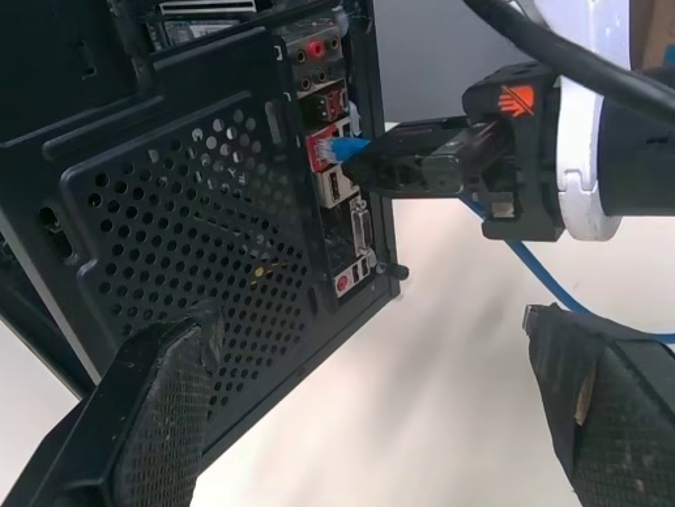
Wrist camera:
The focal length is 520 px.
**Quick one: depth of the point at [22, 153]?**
around 158 mm

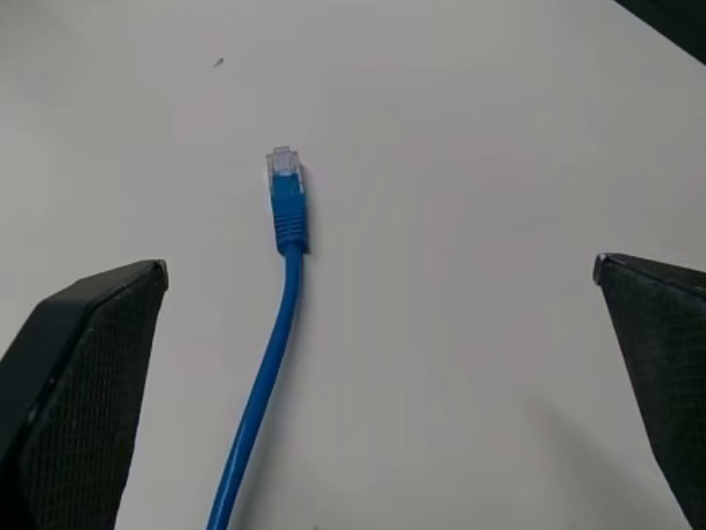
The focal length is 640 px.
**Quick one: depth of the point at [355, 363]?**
around 177 mm

